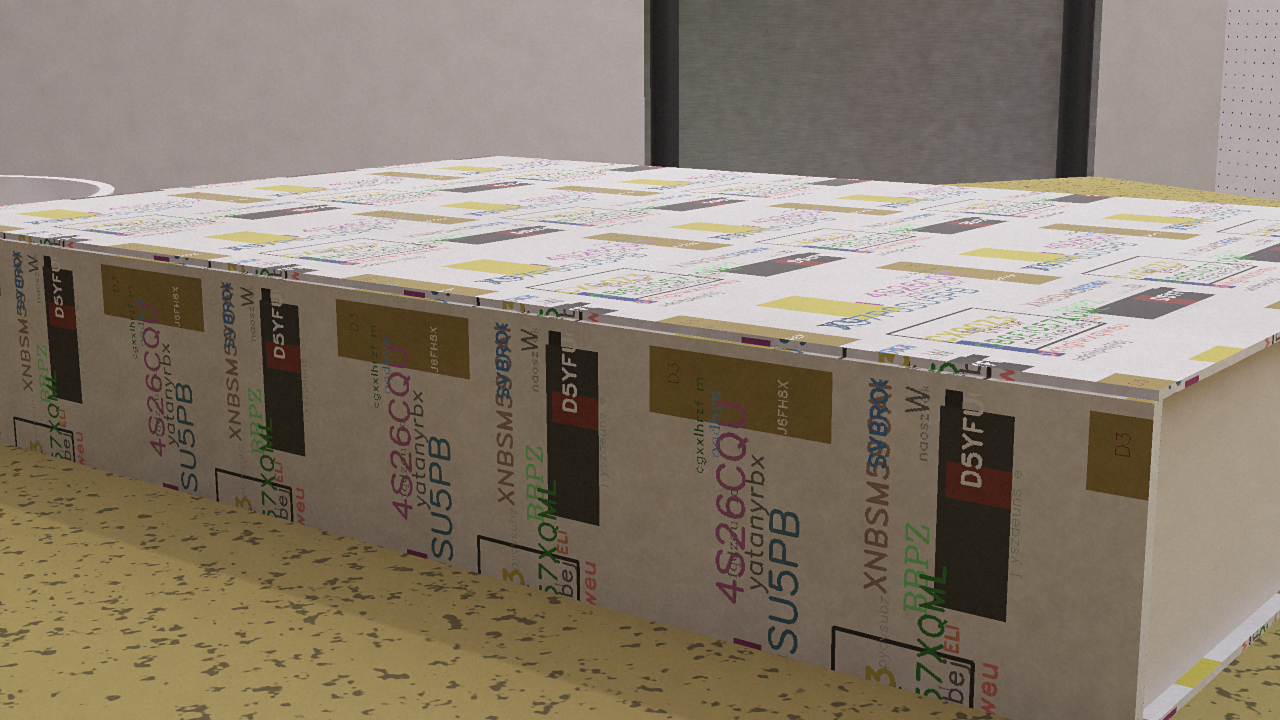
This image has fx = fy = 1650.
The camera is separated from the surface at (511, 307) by 8in.
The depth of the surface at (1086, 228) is 10in.
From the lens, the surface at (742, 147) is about 62in away.
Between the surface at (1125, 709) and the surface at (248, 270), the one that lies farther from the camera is the surface at (248, 270).
